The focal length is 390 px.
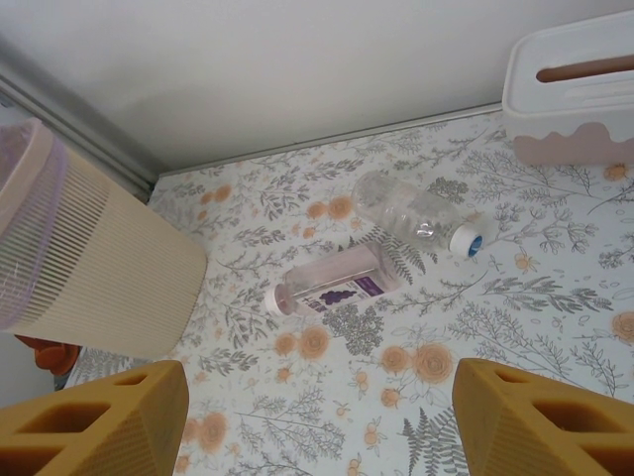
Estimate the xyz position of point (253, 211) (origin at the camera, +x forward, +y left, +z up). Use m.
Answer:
(0.656, 0.109, 0.043)

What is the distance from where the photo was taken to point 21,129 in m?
0.492

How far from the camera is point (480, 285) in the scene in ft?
1.359

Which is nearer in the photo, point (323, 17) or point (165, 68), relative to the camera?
point (323, 17)

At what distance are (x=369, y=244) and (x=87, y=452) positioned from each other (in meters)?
0.398

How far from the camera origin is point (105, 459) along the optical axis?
0.061 meters

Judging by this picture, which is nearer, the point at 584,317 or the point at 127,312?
the point at 584,317

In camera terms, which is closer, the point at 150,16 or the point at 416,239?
the point at 416,239

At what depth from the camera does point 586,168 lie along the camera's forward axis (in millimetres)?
417

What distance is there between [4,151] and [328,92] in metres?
0.461

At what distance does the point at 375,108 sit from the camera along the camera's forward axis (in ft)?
2.047

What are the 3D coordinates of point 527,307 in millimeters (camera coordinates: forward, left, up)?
(381, -206, -69)

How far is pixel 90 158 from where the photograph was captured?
80.5 cm

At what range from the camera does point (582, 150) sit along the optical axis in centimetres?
39.6

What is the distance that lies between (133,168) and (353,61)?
1.913 feet

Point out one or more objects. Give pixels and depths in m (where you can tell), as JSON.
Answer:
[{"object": "floral table", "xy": [396, 416], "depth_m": 0.393}, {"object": "tissue box", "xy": [580, 89], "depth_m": 0.368}, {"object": "bin", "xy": [99, 268], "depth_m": 0.485}, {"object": "purple-labelled bottle", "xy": [332, 288], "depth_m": 0.440}, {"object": "clear bottle", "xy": [421, 216]}]

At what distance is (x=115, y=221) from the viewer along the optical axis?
19.82 inches

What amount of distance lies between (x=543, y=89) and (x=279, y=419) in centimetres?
45.6
